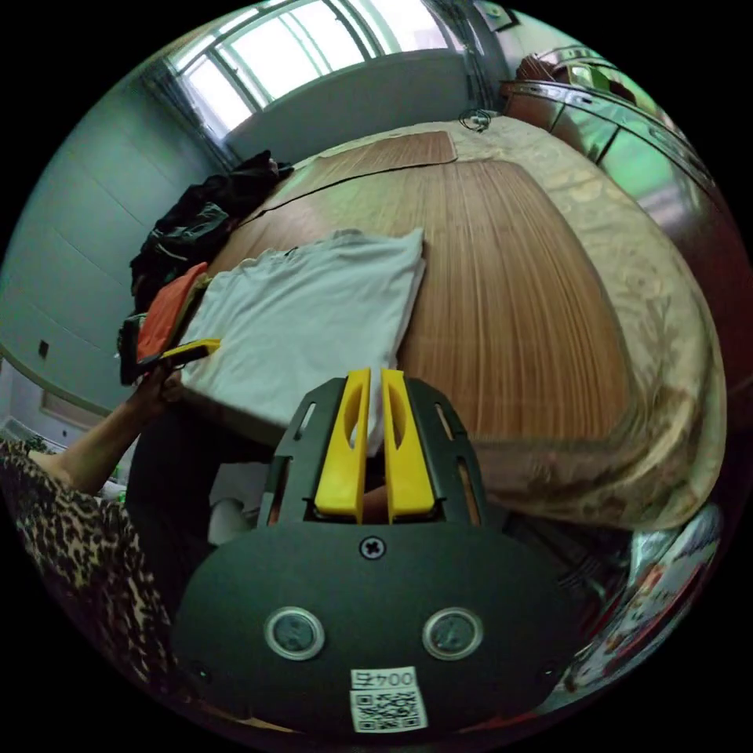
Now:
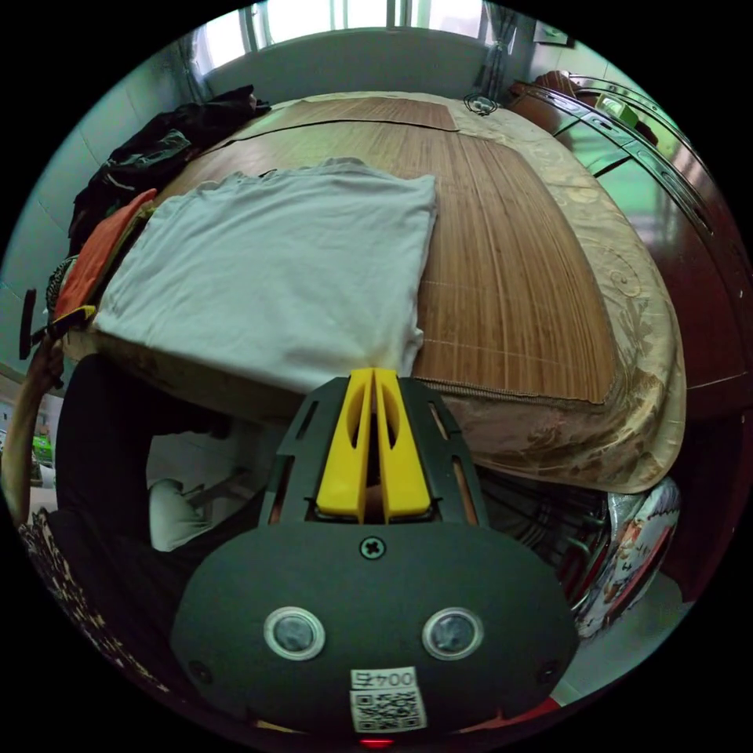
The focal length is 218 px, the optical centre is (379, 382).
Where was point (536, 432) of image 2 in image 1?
[525, 472]
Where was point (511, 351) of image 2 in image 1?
[485, 396]
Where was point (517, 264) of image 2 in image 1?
[503, 301]
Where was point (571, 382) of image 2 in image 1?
[560, 421]
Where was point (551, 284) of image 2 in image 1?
[542, 313]
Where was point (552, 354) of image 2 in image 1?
[536, 394]
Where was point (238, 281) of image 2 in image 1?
[274, 354]
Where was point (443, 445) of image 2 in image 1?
on the gripper
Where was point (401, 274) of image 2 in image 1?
[382, 341]
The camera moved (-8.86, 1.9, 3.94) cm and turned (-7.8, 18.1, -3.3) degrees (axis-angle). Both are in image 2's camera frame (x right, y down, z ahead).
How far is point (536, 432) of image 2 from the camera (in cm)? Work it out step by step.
Match in image 1: (525, 472)
Lens distortion: too large to triangulate
Depth ≈ 19.6 cm
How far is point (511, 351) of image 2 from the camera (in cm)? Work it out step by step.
Match in image 1: (485, 396)
Lens distortion: too large to triangulate
Depth ≈ 18.6 cm
